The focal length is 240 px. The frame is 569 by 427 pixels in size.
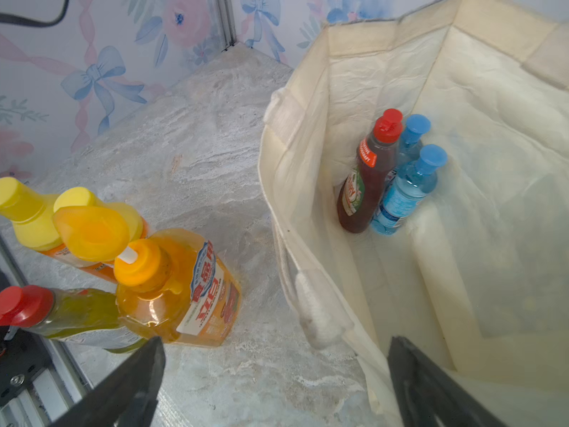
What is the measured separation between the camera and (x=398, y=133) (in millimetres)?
275

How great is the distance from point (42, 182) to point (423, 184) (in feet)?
2.323

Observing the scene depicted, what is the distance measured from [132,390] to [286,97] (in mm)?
208

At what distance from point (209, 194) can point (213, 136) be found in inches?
5.91

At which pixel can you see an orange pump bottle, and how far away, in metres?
(177, 288), 0.193 metres

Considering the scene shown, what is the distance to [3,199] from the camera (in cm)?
18.7

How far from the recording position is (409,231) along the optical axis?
41.4 centimetres

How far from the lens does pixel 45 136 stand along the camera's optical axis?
52.6 cm

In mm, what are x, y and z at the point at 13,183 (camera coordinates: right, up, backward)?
(-221, 23, -192)

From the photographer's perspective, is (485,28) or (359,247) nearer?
(485,28)

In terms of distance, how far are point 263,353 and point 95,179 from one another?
1.529 ft

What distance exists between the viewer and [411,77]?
28.2cm

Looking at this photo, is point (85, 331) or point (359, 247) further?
point (359, 247)

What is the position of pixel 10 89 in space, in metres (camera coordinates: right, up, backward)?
(-0.522, 0.221, -0.447)

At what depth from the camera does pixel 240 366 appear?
33.7 cm

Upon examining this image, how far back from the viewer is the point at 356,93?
0.285m

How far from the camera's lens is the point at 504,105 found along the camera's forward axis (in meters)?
0.242

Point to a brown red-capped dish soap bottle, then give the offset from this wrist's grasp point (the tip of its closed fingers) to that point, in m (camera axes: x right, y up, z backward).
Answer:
[365, 185], offset (0.111, 0.086, -0.232)
